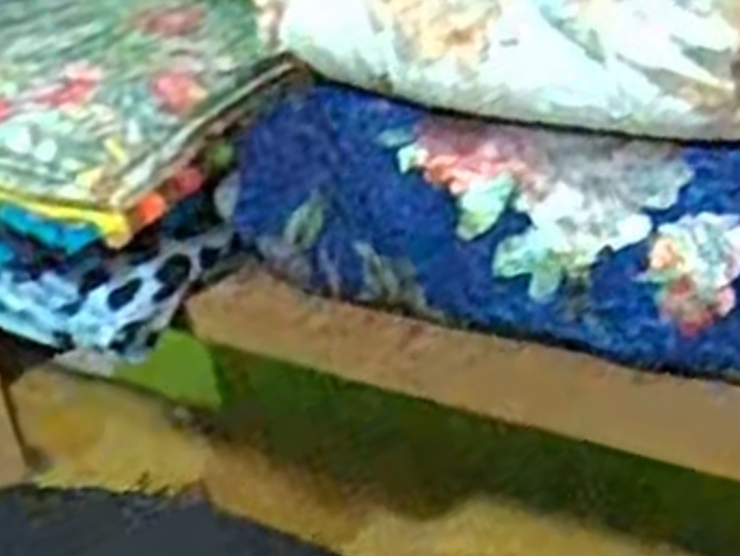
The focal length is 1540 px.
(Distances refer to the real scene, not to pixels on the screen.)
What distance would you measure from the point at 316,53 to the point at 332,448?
1.228 feet

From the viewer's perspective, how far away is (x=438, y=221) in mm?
628

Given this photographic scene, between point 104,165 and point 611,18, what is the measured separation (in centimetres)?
24.3

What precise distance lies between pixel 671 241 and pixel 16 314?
12.74 inches

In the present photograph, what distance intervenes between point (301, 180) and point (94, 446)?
0.408m

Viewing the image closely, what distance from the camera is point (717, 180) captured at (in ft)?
1.861

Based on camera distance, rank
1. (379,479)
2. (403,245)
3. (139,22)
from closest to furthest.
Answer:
(403,245), (139,22), (379,479)

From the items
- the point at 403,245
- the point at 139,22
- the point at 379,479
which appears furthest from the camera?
the point at 379,479

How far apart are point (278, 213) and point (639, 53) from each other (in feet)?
0.631

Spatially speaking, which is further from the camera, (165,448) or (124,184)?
(165,448)

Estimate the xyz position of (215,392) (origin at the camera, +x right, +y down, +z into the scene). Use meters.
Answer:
(-0.101, 0.075, 1.038)

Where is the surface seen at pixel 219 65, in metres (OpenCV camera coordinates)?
(-0.073, -0.103, 0.751)

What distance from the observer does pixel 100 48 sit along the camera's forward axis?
0.787 metres

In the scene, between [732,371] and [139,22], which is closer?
[732,371]

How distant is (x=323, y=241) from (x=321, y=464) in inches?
12.82

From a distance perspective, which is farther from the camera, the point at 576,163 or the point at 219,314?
the point at 219,314

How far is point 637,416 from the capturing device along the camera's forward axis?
0.587 metres

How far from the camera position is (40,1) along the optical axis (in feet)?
2.884

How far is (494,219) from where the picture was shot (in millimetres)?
611

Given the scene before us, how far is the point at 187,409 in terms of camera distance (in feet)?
3.407

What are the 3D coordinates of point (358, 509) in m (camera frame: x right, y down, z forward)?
(-0.007, 0.140, 0.955)

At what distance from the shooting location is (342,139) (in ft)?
2.155

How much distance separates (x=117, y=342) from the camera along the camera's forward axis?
70.9 centimetres
